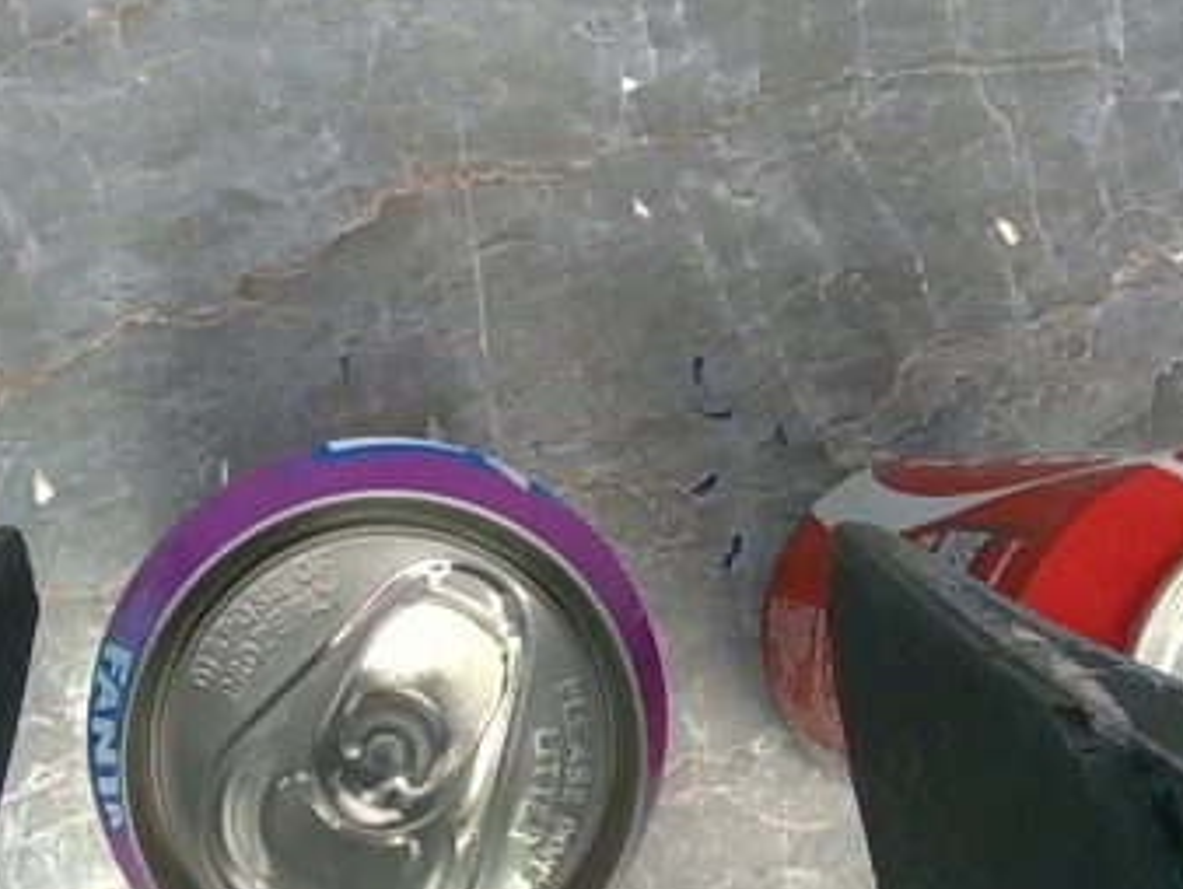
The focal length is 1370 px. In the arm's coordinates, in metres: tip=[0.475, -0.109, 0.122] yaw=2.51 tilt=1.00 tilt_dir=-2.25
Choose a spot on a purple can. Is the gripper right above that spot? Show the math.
Purple can: at (379, 684)
Going straight down, the gripper lands at: (422, 558)
Gap right in the picture ≈ -0.004 m
Gap up in the picture ≈ -0.013 m
Picture right, in the arm's axes = (cos(yaw), sin(yaw)) = (cos(2.51), sin(2.51)) = (-0.807, 0.590)
Picture up, in the arm's axes = (-sin(yaw), cos(yaw)) = (-0.590, -0.807)
Move = gap right × picture right + gap up × picture up = -0.004 × (-0.807, 0.590) + (-0.013) × (-0.590, -0.807) = (0.011, 0.008) m
Goal = tip + move = (0.475, -0.109) + (0.011, 0.008) = (0.486, -0.101) m
Distance to move = √(0.011² + 0.008²) = 0.014 m
Lined up (within 0.02 m)? 0.014 < 0.02, so yes
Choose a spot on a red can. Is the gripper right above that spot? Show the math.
Red can: at (1072, 540)
Going straight down, the gripper lands at: (422, 558)
Gap right in the picture ≈ 0.077 m
Gap up in the picture ≈ 0.001 m
Picture right, in the arm's axes = (cos(yaw), sin(yaw)) = (cos(2.51), sin(2.51)) = (-0.807, 0.590)
Picture up, in the arm's axes = (-sin(yaw), cos(yaw)) = (-0.590, -0.807)
Move = gap right × picture right + gap up × picture up = 0.077 × (-0.807, 0.590) + 0.001 × (-0.590, -0.807) = (-0.063, 0.045) m
Goal = tip + move = (0.475, -0.109) + (-0.063, 0.045) = (0.412, -0.064) m
Distance to move = √((-0.063)² + 0.045²) = 0.077 m
Lined up (within 0.02 m)? 0.077 ≥ 0.02, so no
